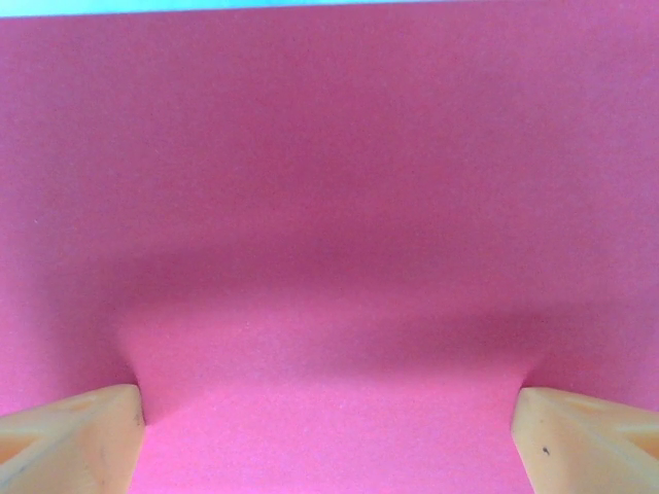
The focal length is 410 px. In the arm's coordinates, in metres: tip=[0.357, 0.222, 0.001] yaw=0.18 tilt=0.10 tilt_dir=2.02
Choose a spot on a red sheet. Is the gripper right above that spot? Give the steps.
Red sheet: pixel (331, 225)
Going straight down, the gripper lands at: (332, 404)
Error right in the picture: about 0.000 m
Error up in the picture: about 0.044 m
Picture right, in the arm's axes = (cos(yaw), sin(yaw)) = (cos(0.18), sin(0.18)) = (0.984, 0.179)
Picture up, in the arm's axes = (-sin(yaw), cos(yaw)) = (-0.179, 0.984)
Move = error right * picture right + error up * picture up = 0.000 * (0.984, 0.179) + 0.044 * (-0.179, 0.984) = (-0.008, 0.043) m
Goal = tip + move = (0.357, 0.222) + (-0.008, 0.043) = (0.349, 0.265) m
Distance to move = sqrt((-0.008)^2 + 0.043^2) = 0.044 m
Lined up (within 0.02 m)? 0.044 >= 0.02, so no
